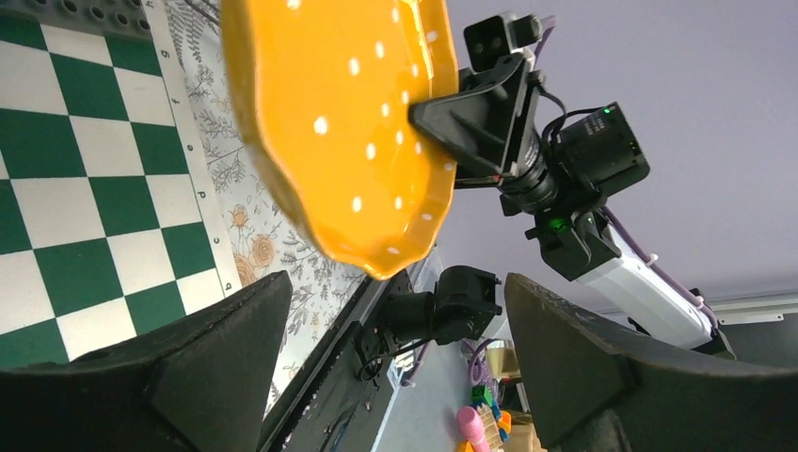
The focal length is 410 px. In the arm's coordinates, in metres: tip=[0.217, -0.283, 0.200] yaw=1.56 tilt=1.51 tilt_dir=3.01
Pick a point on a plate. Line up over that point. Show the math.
Plate: at (339, 121)
Spot straight below the gripper: (80, 342)
Error right in the picture: about -0.015 m (measured parallel to the ground, though from here the point appears right of the landing spot)
Error up in the picture: about 0.080 m
Picture right, in the arm's axes = (cos(yaw), sin(yaw)) = (cos(1.56), sin(1.56)) = (0.011, 1.000)
Picture up, in the arm's axes = (-sin(yaw), cos(yaw)) = (-1.000, 0.011)
Move = error right * picture right + error up * picture up = -0.015 * (0.011, 1.000) + 0.080 * (-1.000, 0.011) = (-0.080, -0.014) m
New position = tip + move = (0.217, -0.283) + (-0.080, -0.014) = (0.137, -0.297) m
Distance to move = sqrt((-0.080)^2 + (-0.014)^2) = 0.081 m
Lined up already (within 0.02 m)? 0.081 >= 0.02, so no
